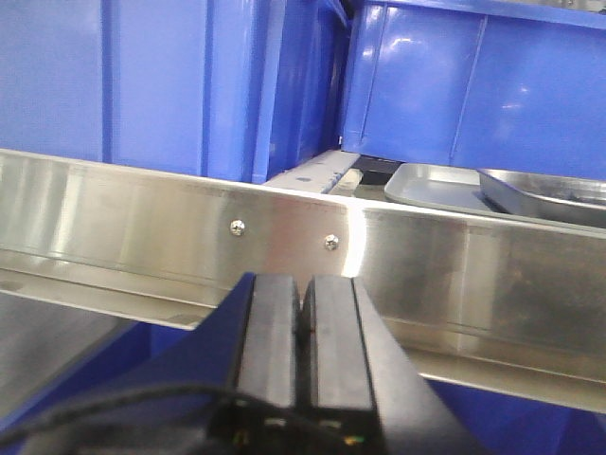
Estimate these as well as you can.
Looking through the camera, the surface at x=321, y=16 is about 46 cm away.
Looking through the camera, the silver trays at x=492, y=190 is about 40 cm away.
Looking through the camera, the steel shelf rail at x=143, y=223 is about 28 cm away.
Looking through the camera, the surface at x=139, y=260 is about 29 cm away.
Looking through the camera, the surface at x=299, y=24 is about 38 cm away.
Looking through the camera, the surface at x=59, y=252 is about 30 cm away.
